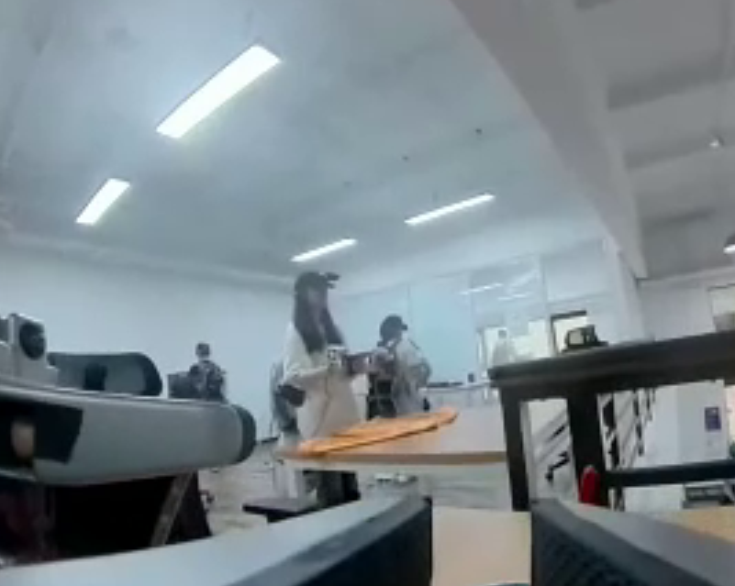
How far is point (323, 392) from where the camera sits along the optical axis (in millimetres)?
2088

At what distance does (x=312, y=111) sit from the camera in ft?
14.475

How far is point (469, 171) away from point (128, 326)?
5.387 m

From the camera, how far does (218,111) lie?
4.280m

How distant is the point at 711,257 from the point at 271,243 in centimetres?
795.8

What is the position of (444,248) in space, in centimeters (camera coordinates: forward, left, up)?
(665.3, -123.1, 72.4)

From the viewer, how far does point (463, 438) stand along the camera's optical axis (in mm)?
1546

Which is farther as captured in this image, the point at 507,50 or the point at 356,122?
the point at 356,122

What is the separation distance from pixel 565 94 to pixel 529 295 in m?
4.282

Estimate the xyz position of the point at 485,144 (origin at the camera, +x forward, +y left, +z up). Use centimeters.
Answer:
(510.7, -148.7, 197.4)

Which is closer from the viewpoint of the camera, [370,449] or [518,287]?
[370,449]

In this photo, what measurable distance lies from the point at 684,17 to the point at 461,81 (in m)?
2.268

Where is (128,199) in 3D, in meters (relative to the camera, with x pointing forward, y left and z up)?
(5.818, 3.467, 1.303)

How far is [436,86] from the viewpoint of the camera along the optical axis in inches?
157.95

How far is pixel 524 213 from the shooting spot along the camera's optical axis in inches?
236.63

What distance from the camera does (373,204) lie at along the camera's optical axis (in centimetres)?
681.6

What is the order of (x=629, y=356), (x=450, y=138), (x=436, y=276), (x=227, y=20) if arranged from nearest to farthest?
(x=629, y=356) → (x=227, y=20) → (x=450, y=138) → (x=436, y=276)

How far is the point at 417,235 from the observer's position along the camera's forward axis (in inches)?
275.89

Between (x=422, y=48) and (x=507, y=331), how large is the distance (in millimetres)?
3951

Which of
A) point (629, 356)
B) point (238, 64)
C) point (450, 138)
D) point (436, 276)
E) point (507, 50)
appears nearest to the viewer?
point (629, 356)

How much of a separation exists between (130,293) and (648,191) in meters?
8.085

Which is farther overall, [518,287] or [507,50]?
[518,287]

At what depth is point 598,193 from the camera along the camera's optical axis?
2949mm
